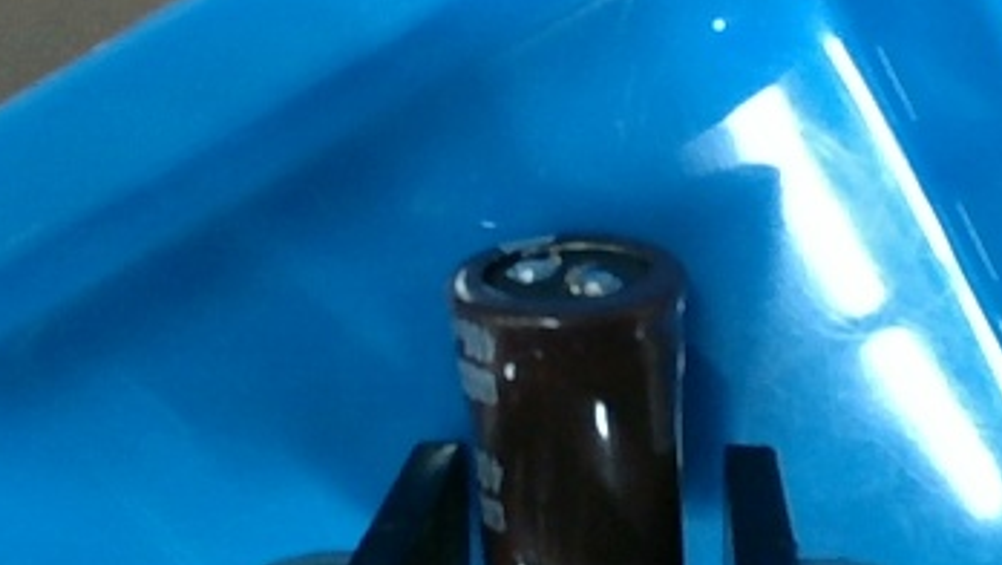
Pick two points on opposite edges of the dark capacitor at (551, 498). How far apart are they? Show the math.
True size ≈ 2.5 cm
Edges: (479, 500), (680, 497)
Apparent size = √((680 − 479)² + (500 − 497)²) = 201 px
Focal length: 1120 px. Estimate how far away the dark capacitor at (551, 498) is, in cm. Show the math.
Depth = focal length × true size ÷ apparent size = 1120 × 2.5 ÷ 201 = 13.9 cm
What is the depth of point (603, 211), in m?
0.152
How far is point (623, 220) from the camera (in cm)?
15.3
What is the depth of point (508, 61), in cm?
14.6
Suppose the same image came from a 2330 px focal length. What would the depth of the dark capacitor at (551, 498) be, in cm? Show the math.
Depth = focal length × true size ÷ apparent size = 2330 × 2.5 ÷ 201 = 29.0 cm
